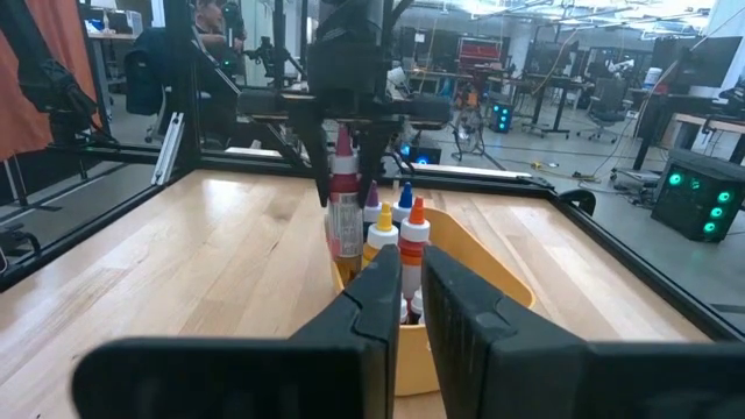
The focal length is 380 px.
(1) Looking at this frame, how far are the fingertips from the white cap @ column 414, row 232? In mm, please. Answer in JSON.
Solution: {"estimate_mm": 226}
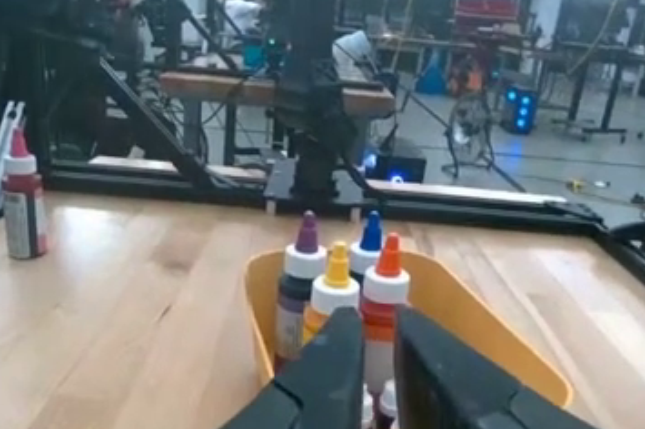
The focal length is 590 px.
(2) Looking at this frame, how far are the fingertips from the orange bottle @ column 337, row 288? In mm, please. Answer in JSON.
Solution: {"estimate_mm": 226}
